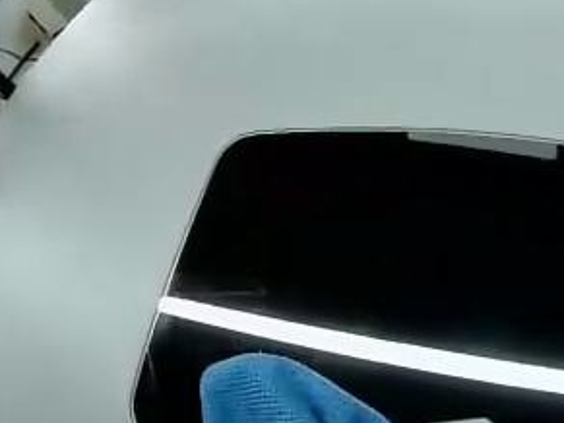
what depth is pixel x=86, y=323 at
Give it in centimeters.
The camera is 20.5 centimeters from pixel x=86, y=323.
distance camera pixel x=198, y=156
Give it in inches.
9.4 inches, roughly.
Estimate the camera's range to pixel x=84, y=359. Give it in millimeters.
About 193 millimeters.
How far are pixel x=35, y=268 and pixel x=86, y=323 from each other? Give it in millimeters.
That's roughly 87 millimeters.
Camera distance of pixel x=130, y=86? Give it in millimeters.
Approximately 330 millimeters.
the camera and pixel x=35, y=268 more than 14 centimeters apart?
Yes
